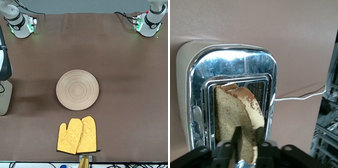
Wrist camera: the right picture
Input: How far the fingers are from the bread near (236, 112) (cm)? Leave out the unit.
Output: 3.1
